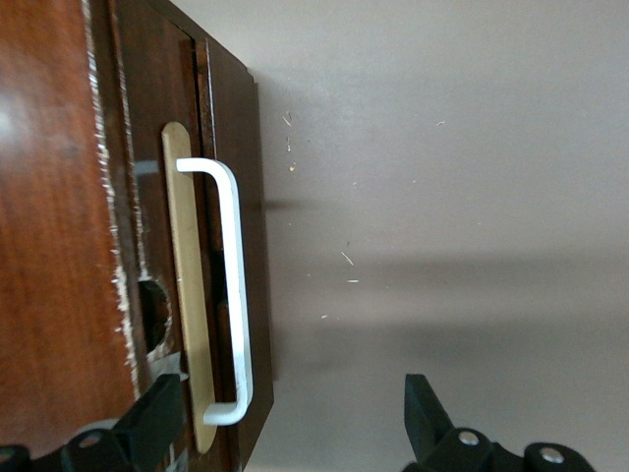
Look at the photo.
Question: Is the gripper pointing at the handle at x=235, y=285 tightly enough, meaning within 2.3 centimetres?
(A) No
(B) Yes
Answer: A

Question: What's the approach distance from the fingertips to the thin pale strip at x=188, y=294?
(A) 11.0 centimetres
(B) 5.5 centimetres
Answer: B

Question: am I lined up on the thin pale strip at x=188, y=294 to within 3 centimetres
(A) Yes
(B) No
Answer: B

